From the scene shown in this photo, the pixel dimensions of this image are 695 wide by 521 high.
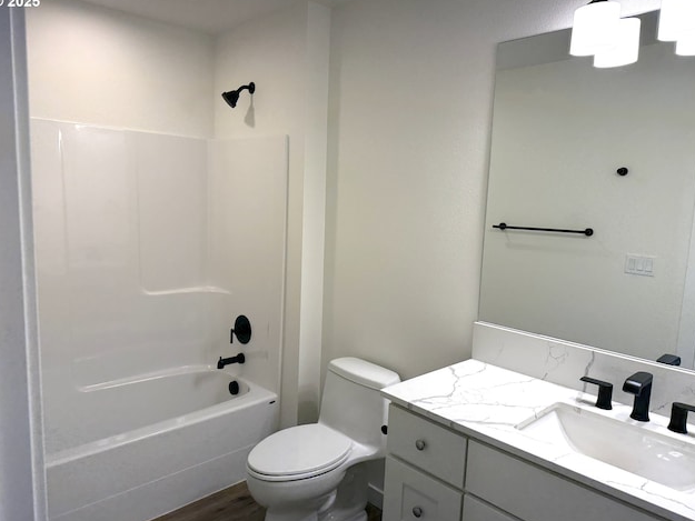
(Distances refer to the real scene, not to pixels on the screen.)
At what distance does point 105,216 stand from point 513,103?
87.4 inches

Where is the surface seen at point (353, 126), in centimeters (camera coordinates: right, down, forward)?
(3, -68, 245)

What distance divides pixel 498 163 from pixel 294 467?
4.77 ft

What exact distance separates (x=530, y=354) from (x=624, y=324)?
341mm

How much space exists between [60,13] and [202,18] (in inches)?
28.3

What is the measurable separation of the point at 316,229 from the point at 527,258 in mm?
1166

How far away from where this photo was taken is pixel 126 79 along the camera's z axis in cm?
277

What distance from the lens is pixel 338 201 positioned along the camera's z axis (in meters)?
2.56

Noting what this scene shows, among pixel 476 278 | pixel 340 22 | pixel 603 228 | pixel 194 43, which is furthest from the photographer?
pixel 194 43

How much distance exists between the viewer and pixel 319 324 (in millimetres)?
2723

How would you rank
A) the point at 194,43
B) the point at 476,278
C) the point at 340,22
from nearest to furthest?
the point at 476,278 → the point at 340,22 → the point at 194,43

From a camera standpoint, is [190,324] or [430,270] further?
[190,324]

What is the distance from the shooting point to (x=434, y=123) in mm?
2102

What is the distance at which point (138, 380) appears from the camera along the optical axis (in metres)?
2.91

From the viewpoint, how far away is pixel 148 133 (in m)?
2.85

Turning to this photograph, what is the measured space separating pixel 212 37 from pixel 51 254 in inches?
65.1

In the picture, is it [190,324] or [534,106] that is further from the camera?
[190,324]

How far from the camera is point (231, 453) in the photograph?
255 cm

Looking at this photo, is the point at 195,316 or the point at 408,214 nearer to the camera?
the point at 408,214

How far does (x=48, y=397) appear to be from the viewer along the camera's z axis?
8.47 ft

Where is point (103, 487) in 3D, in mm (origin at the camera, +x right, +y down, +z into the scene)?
(-1078, 1005, 2132)

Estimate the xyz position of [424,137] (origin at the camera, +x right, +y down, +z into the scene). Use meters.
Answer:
(0.34, -0.55, 2.14)

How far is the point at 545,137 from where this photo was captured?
177 cm
